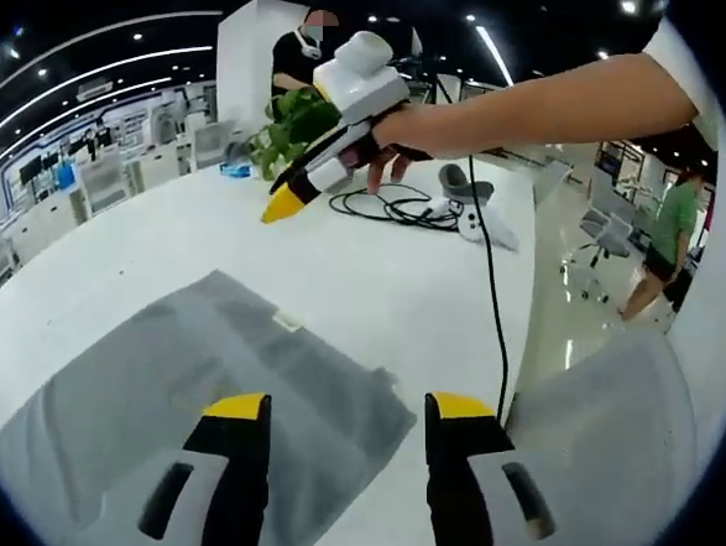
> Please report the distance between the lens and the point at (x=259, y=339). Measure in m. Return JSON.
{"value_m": 0.271}
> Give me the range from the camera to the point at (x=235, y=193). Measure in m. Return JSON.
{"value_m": 0.645}
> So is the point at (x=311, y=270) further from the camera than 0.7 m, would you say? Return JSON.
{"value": false}
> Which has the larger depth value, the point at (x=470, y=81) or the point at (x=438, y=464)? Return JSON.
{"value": "point at (x=470, y=81)"}
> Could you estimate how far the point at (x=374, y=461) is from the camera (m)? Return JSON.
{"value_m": 0.177}
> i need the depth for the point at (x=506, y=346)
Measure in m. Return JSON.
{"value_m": 0.287}
